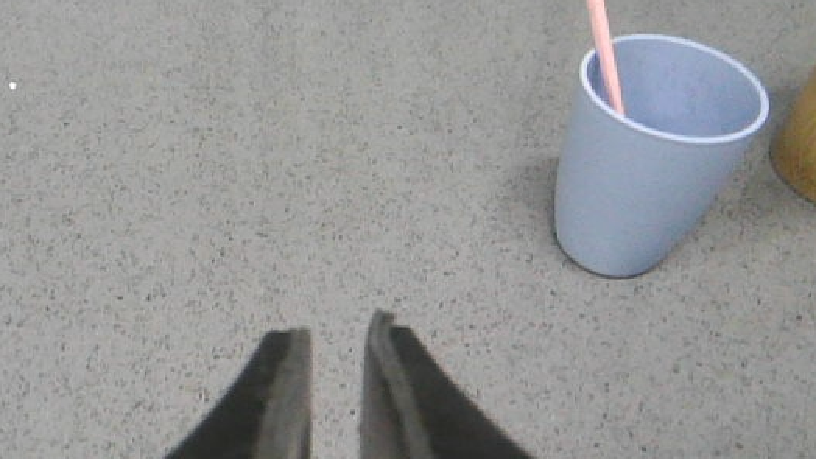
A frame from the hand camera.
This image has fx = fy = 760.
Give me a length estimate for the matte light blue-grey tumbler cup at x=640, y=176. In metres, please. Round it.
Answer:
It's 0.12 metres long.
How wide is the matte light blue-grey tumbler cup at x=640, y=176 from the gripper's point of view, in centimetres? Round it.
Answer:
It measures about 7 centimetres.
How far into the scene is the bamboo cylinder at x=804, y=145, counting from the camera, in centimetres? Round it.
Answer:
It's roughly 43 centimetres from the lens.
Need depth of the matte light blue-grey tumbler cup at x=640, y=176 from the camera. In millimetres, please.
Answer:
Close to 328 millimetres.
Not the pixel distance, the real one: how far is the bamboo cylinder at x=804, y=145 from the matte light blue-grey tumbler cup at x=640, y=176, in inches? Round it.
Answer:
7 inches
